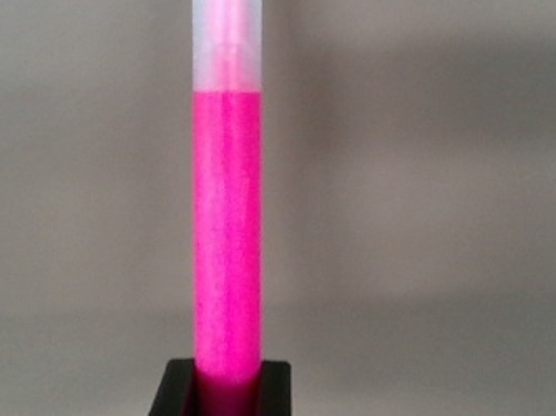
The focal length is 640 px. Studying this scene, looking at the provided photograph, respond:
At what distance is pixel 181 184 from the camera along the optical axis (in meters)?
0.19

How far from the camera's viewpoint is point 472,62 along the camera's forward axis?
6.69 inches

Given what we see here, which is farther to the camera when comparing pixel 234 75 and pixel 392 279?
pixel 392 279

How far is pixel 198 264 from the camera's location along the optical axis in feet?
0.47

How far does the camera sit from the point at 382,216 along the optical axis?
7.41 inches

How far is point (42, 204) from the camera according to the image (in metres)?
0.19

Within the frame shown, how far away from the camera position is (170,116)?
181 mm

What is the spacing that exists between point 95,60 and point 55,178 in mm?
38

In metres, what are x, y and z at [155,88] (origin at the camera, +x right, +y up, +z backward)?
(-0.034, 0.034, -0.178)

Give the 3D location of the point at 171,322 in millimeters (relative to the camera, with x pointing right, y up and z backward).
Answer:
(-34, -36, -207)

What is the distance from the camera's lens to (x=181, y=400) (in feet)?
0.47

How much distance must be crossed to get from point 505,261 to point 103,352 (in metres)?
0.13

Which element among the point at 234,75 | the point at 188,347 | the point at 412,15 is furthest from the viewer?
the point at 188,347

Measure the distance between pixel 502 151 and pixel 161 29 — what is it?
0.328 feet

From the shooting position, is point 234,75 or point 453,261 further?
point 453,261

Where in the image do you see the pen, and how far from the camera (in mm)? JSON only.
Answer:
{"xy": [228, 217], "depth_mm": 139}

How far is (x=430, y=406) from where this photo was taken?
21.2 centimetres

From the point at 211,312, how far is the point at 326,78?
0.07m
